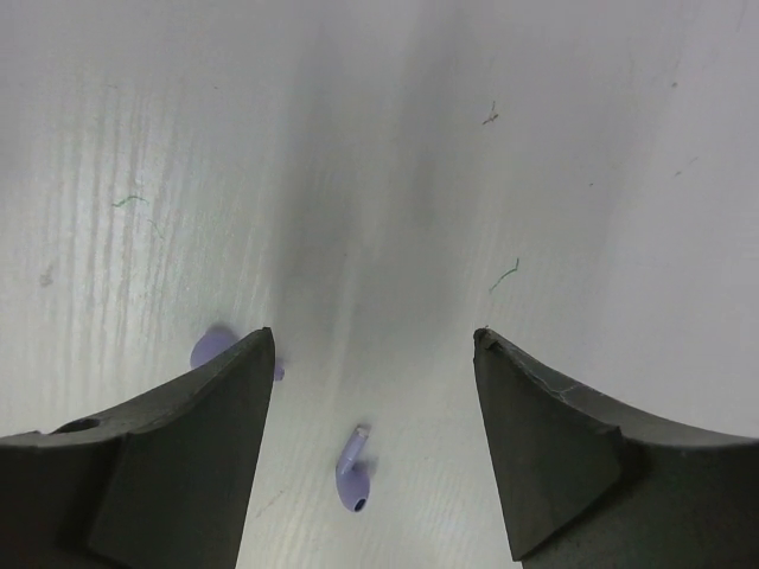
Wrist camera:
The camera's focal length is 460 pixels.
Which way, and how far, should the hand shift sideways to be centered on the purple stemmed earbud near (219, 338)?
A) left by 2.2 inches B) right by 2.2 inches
A) left by 2.2 inches
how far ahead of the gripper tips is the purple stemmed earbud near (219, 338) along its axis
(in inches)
0.4 inches.
